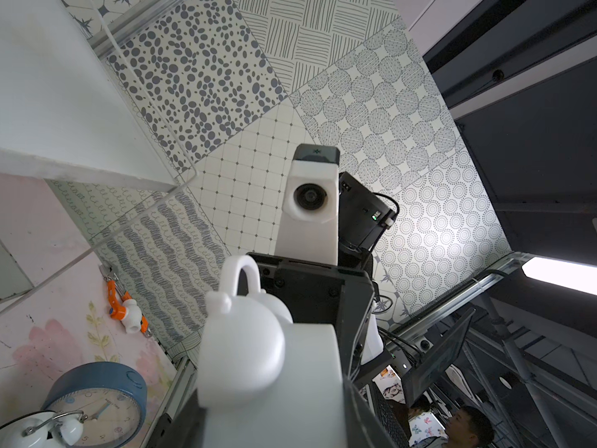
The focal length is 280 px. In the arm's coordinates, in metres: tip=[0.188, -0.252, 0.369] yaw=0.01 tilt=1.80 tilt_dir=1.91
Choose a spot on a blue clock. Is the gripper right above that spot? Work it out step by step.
Blue clock: at (110, 413)
Where the gripper would land: (273, 402)
Gap right in the picture ≈ 0.023 m (as if seen from straight overhead; perspective puts the point's pixel left of the landing spot)
Gap up in the picture ≈ 0.270 m (as if seen from straight overhead; perspective puts the point's pixel below the landing spot)
Picture right, in the arm's axes = (cos(yaw), sin(yaw)) = (cos(0.01), sin(0.01)) = (1.000, 0.010)
Picture up, in the arm's axes = (-sin(yaw), cos(yaw)) = (-0.010, 1.000)
Move = gap right * picture right + gap up * picture up = 0.023 * (1.000, 0.010) + 0.270 * (-0.010, 1.000) = (0.020, 0.270) m
Goal = tip + move = (0.188, -0.252) + (0.020, 0.270) = (0.208, 0.018) m
Distance to move = sqrt(0.020^2 + 0.270^2) = 0.271 m
Lined up (within 0.02 m)? 0.271 >= 0.02, so no
